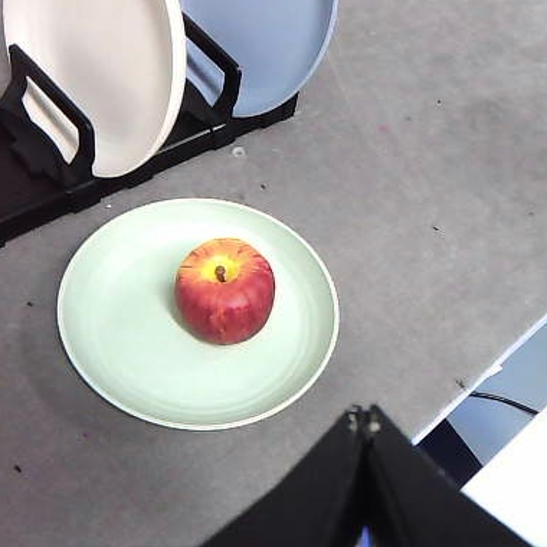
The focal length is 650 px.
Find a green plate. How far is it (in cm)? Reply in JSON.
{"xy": [127, 338], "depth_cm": 47.4}
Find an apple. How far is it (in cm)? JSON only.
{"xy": [226, 284], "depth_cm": 45.9}
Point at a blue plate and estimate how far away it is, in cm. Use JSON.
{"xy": [264, 3], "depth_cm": 57.7}
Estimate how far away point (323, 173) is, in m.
0.614
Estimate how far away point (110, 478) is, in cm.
42.4
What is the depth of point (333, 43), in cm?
72.1
